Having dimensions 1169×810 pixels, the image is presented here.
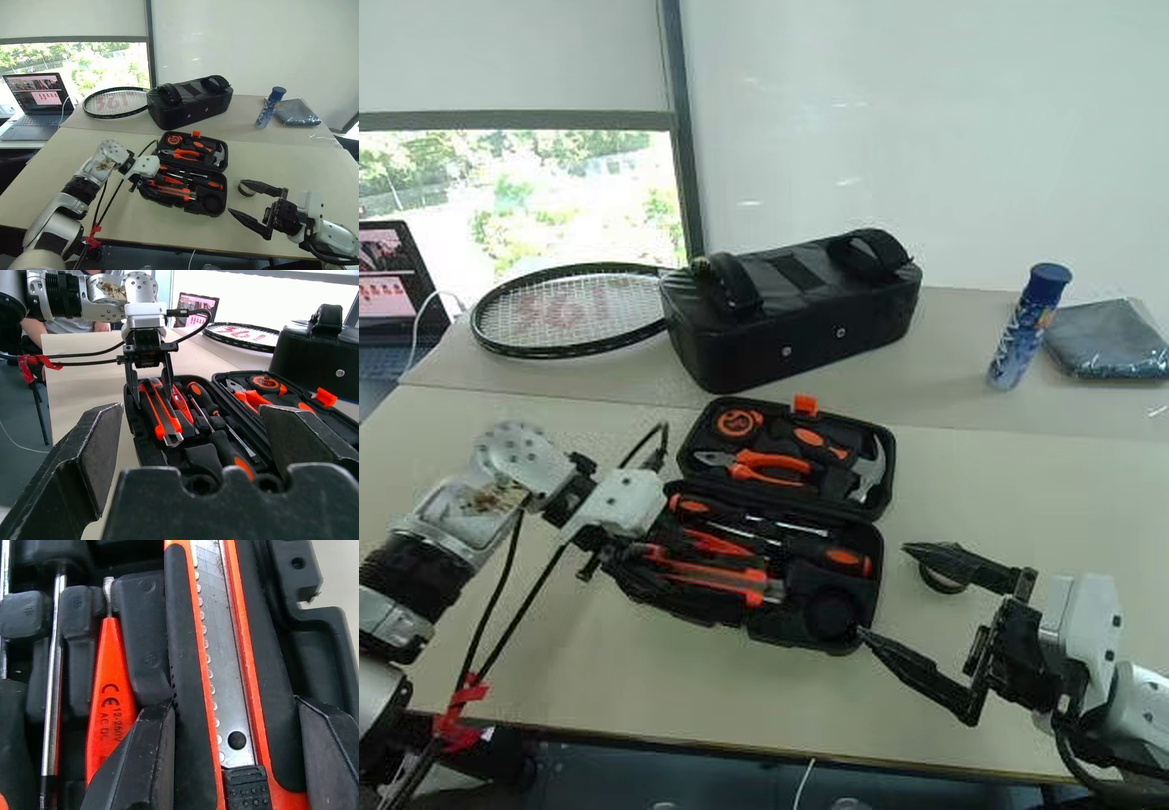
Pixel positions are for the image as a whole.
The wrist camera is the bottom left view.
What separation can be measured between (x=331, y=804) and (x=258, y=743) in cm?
3.1

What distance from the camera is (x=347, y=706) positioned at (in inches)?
3.54

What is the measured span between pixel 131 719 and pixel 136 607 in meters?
0.04

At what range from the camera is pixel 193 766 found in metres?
0.10

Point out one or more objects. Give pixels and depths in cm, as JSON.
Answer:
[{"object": "knife", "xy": [225, 700], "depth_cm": 10.7}]

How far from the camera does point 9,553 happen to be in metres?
0.14

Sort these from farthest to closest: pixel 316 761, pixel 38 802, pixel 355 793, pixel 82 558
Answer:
pixel 82 558, pixel 38 802, pixel 316 761, pixel 355 793

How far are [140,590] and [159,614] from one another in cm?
1.2

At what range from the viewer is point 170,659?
10.4 cm

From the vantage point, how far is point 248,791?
0.09m

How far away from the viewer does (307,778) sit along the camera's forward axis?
9.0cm

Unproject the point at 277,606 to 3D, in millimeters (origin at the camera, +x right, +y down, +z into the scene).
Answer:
(33, -23, 109)

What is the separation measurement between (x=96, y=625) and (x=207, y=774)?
0.07 meters

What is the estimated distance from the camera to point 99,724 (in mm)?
107

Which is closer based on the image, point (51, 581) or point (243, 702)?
point (243, 702)

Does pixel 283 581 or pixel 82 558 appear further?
pixel 82 558

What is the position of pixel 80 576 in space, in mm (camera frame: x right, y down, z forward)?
(-40, -40, 138)

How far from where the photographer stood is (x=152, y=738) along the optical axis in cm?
8.4
